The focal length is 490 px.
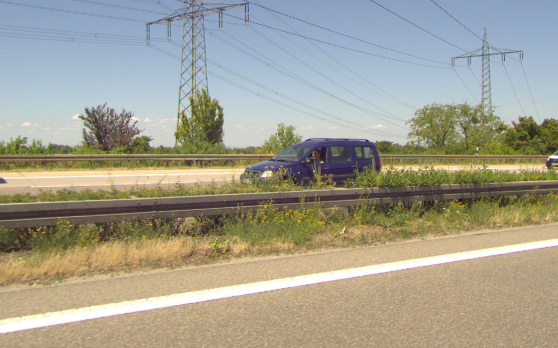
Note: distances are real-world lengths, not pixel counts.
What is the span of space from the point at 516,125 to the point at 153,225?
175 feet

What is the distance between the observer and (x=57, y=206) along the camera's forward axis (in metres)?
6.28

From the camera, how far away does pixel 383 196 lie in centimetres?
943

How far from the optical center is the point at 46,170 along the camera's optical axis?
19792mm

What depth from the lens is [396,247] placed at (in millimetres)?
7005

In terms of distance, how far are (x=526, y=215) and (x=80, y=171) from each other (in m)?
16.3

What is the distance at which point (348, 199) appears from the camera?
9003 mm

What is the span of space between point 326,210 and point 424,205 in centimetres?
289

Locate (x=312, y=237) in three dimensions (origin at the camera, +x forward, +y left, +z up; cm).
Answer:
(765, -51, -92)

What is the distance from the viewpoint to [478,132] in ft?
201

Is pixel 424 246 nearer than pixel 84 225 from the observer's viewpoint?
No

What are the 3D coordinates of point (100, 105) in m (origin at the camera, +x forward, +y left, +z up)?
(30.07, 11.31, 4.17)

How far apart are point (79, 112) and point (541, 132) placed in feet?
148

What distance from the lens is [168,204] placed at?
7093 mm

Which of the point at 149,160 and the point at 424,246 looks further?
the point at 149,160

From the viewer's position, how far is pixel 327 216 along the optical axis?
28.7 ft

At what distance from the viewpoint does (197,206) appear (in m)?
7.32

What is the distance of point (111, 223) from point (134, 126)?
2574cm

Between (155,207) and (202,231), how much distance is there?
0.79 meters

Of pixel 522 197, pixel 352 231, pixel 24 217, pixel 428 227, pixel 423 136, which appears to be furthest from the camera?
pixel 423 136

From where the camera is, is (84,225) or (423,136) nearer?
(84,225)

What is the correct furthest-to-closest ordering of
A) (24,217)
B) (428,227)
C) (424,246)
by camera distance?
(428,227), (424,246), (24,217)

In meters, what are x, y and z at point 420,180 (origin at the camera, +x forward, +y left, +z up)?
(9.97, -2.77, -0.11)
